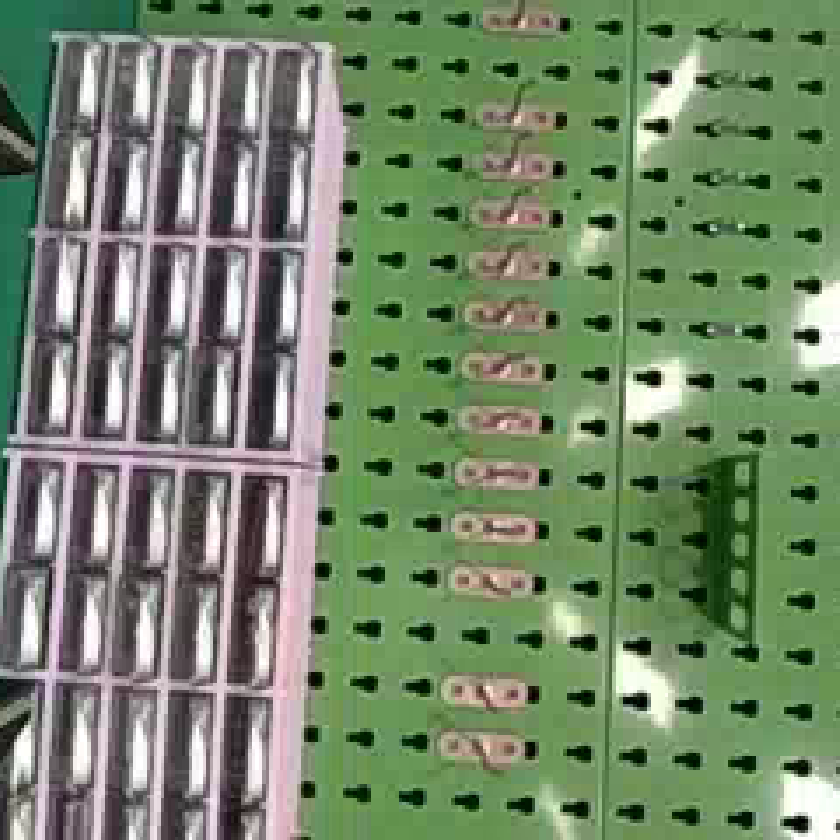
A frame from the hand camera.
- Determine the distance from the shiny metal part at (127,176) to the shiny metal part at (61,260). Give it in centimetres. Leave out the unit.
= 8
